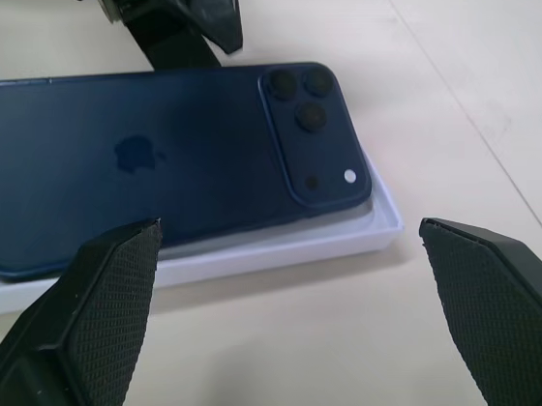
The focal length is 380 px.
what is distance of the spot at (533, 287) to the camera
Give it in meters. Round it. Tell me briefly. I'd estimate 0.07 meters.
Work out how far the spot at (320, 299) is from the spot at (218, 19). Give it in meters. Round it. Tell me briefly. I get 0.12 meters.
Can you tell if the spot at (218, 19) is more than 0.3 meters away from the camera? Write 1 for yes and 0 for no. 0
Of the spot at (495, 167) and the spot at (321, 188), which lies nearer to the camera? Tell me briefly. Looks like the spot at (321, 188).
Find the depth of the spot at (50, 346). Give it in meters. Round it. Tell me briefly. About 0.05 meters from the camera.
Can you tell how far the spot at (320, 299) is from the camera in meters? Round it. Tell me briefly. Approximately 0.16 meters.
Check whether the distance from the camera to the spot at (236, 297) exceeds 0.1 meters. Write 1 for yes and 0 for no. 1
